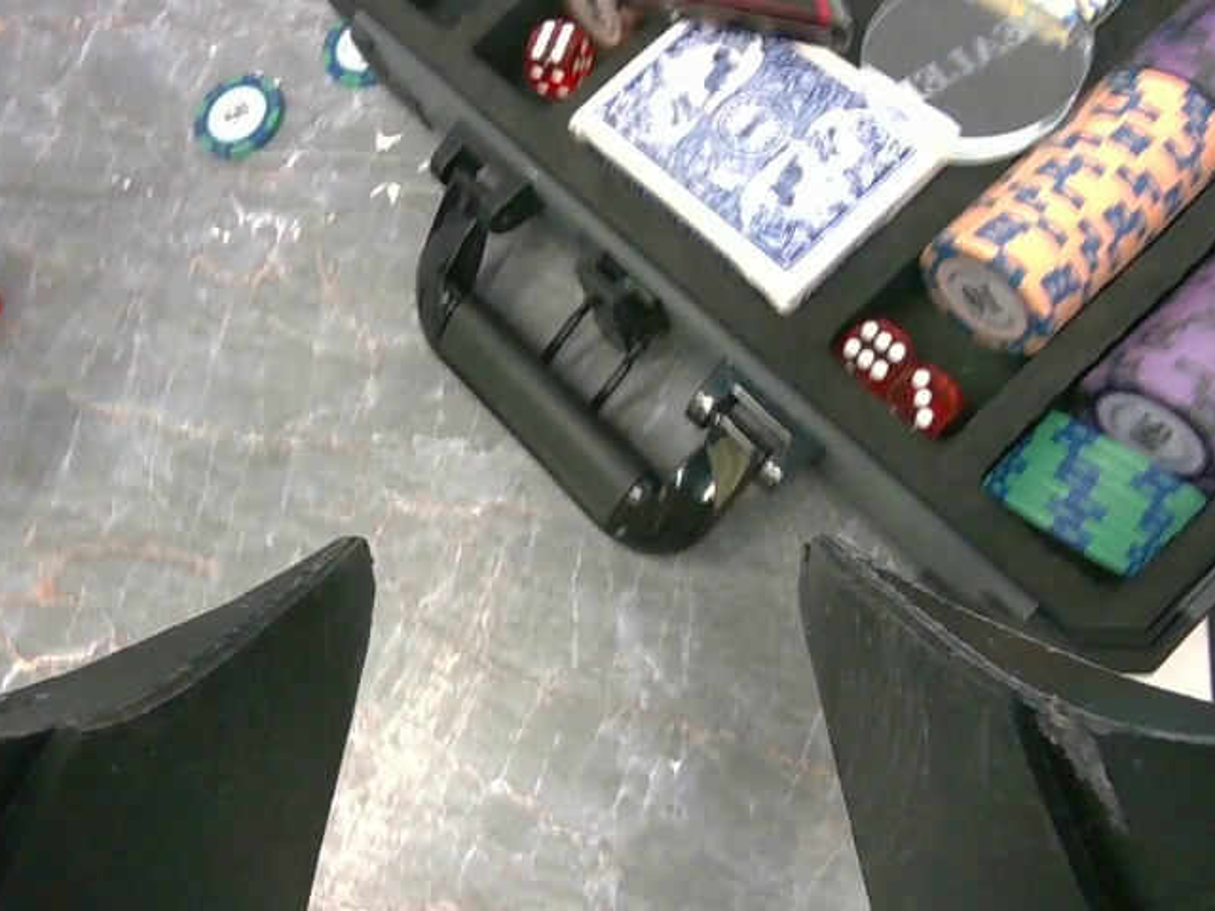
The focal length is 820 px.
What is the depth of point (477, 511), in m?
0.280
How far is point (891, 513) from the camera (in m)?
0.216
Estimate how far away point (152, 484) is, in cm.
30.5
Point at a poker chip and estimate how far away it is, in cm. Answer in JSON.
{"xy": [243, 109], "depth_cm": 34.6}
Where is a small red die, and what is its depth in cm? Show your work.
Pixel: (925, 397)
Opposite edges: (902, 378), (951, 420)
Span in the image = sqrt((951 - 902)^2 + (420 - 378)^2) = 65 px
Real span: about 1.6 cm
Depth = focal length * real span / span in the image = 820 * 1.6 / 65 = 20.2 cm
